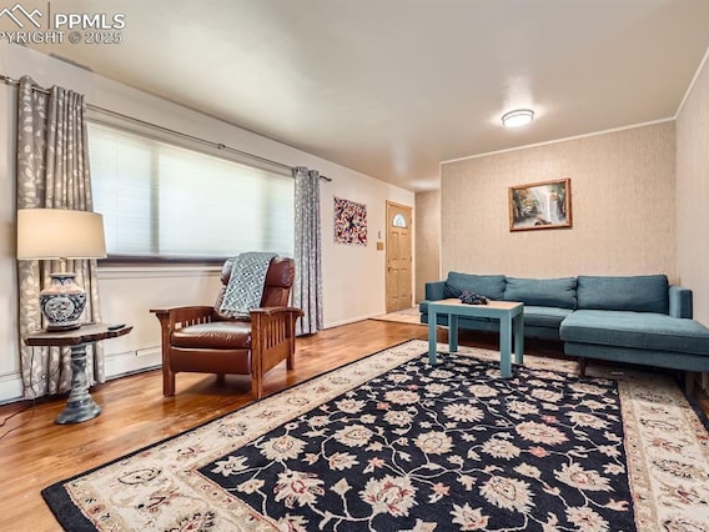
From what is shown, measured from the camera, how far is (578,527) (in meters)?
1.11

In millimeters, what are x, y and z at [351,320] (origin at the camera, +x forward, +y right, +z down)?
(5334, -37, 839)

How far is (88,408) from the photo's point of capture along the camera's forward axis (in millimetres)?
2108

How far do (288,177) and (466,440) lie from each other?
11.7 feet

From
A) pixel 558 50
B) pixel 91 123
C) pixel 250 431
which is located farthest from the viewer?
pixel 91 123

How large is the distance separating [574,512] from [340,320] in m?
4.05

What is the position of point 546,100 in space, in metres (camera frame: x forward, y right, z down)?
(3.06, 1.74, -1.50)

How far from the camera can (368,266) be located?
5.73 metres

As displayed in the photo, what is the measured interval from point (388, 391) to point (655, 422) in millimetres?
1530

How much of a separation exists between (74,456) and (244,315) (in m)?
1.35

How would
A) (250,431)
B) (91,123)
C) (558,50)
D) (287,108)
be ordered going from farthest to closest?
(287,108) > (91,123) > (558,50) > (250,431)

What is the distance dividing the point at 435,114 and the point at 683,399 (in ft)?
9.77

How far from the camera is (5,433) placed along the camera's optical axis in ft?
6.32

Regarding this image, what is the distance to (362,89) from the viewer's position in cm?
288

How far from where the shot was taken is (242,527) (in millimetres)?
1173

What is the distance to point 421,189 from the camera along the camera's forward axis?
6.91m

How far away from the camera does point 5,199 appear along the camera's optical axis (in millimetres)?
2374

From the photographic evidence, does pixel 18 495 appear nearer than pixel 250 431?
Yes

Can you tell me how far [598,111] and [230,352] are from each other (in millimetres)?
3939

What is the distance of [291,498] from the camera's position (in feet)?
4.29

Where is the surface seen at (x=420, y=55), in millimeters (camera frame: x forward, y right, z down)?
(2409, 465, -1477)

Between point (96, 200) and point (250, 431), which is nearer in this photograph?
point (250, 431)

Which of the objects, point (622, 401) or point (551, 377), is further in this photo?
point (551, 377)
